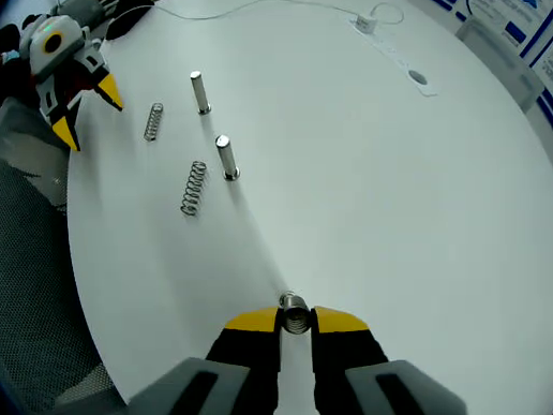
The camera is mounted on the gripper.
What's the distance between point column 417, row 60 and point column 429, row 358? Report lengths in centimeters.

Close to 52.0 cm.

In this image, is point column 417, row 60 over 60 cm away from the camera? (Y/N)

N

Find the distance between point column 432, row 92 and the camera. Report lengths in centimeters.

29.5 cm from the camera.

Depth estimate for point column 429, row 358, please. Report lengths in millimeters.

I'd say 161 mm.

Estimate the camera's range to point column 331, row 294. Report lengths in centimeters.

About 18.7 cm.

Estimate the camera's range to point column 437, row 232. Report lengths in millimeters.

Depth: 209 mm.

